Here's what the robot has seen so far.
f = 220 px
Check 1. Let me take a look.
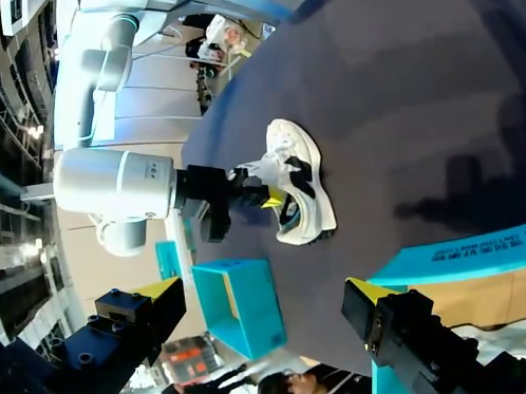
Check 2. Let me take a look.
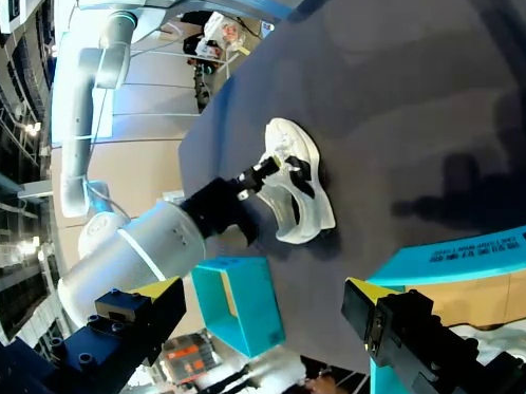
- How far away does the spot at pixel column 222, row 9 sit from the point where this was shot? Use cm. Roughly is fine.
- about 70cm
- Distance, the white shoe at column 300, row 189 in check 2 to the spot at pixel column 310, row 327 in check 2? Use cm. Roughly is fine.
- about 40cm
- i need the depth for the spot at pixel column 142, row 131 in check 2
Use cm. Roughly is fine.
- about 210cm
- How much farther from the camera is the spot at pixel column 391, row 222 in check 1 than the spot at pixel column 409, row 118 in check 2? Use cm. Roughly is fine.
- 5cm
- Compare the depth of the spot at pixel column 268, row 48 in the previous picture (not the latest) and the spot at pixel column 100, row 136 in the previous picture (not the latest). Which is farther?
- the spot at pixel column 100, row 136 in the previous picture (not the latest)
